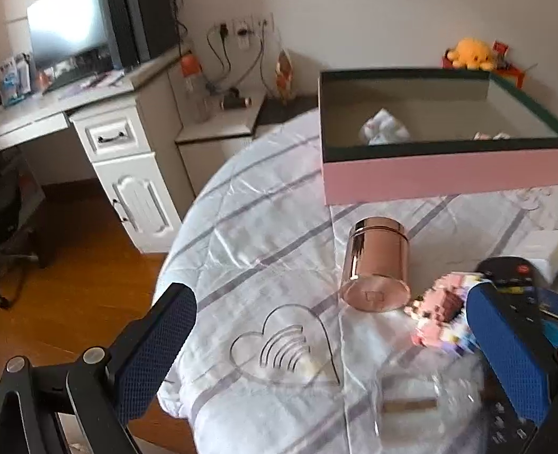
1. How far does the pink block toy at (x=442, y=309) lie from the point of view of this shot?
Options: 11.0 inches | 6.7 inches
6.7 inches
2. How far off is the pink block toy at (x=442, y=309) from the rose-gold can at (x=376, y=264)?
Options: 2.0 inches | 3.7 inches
2.0 inches
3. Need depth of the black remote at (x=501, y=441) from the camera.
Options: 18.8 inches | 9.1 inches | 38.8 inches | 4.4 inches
4.4 inches
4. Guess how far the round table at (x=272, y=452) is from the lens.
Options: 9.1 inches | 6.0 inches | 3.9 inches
6.0 inches
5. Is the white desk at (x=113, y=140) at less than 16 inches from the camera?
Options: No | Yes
No
